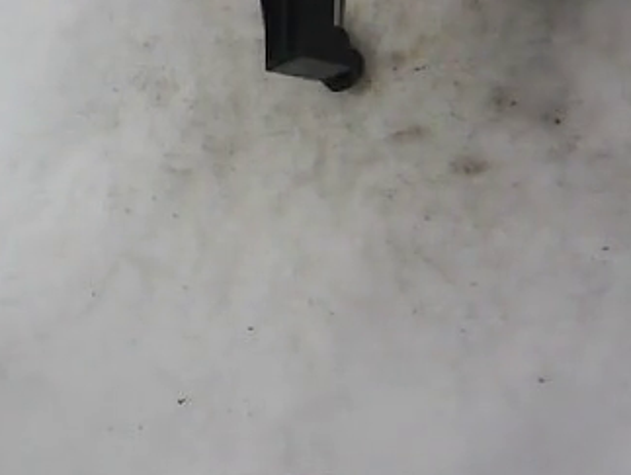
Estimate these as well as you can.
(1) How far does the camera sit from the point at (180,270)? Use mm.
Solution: ~414 mm
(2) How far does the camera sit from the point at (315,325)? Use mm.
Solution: ~365 mm
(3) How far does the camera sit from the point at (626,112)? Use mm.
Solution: ~312 mm
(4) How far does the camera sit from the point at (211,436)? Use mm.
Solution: ~384 mm
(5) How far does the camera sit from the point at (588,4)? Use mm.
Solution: ~327 mm
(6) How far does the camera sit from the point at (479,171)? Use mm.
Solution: ~338 mm
